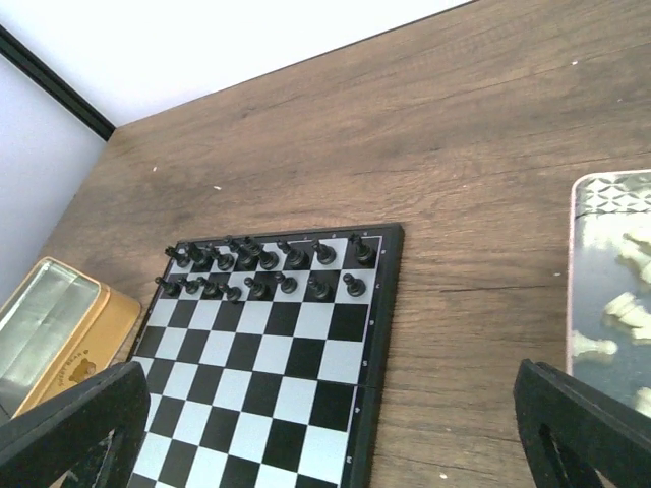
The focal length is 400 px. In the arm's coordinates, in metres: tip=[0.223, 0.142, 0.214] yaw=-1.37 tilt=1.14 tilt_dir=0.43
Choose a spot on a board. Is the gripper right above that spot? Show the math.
Board: pixel (265, 385)
Spot straight below the gripper: (474, 479)
Gap right in the image ≈ -0.146 m
Gap up in the image ≈ 0.071 m
Image right, in the arm's axes = (cos(yaw), sin(yaw)) = (cos(-1.37), sin(-1.37)) = (0.199, -0.980)
Image up, in the arm's axes = (-sin(yaw), cos(yaw)) = (0.980, 0.199)
Move = gap right · image right + gap up · image up = -0.146 · (0.199, -0.980) + 0.071 · (0.980, 0.199) = (0.041, 0.157) m
Target = tip + move = (0.223, 0.142) + (0.041, 0.157) = (0.264, 0.299) m
Distance to move = √(0.041² + 0.157²) = 0.162 m
Lined up (within 0.02 m)? 0.162 ≥ 0.02, so no
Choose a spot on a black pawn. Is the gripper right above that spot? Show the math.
Black pawn: pixel (288, 284)
Spot straight below the gripper: (474, 479)
Gap right in the image ≈ -0.125 m
Gap up in the image ≈ 0.156 m
Image right, in the arm's axes = (cos(yaw), sin(yaw)) = (cos(-1.37), sin(-1.37)) = (0.199, -0.980)
Image up, in the arm's axes = (-sin(yaw), cos(yaw)) = (0.980, 0.199)
Move = gap right · image right + gap up · image up = -0.125 · (0.199, -0.980) + 0.156 · (0.980, 0.199) = (0.128, 0.154) m
Target = tip + move = (0.223, 0.142) + (0.128, 0.154) = (0.351, 0.296) m
Distance to move = √(0.128² + 0.154²) = 0.200 m
Lined up (within 0.02 m)? 0.200 ≥ 0.02, so no
